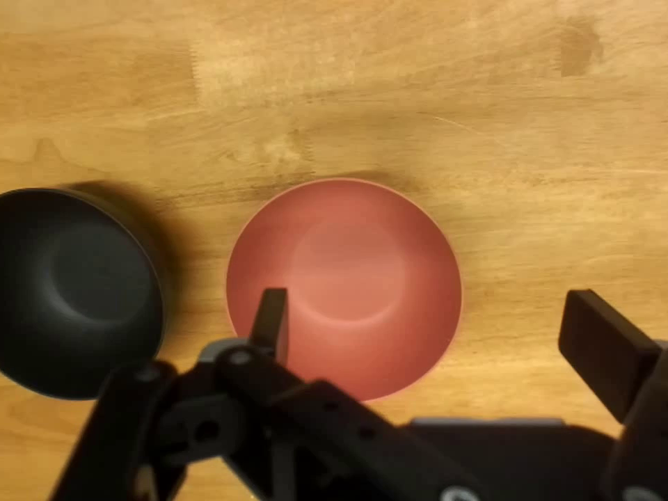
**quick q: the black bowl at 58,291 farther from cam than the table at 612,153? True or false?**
true

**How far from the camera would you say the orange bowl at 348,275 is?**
42.3 centimetres

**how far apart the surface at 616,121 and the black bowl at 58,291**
47.3 centimetres

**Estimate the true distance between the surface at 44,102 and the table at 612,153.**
44.1 centimetres

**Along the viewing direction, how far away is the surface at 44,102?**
40.9 centimetres

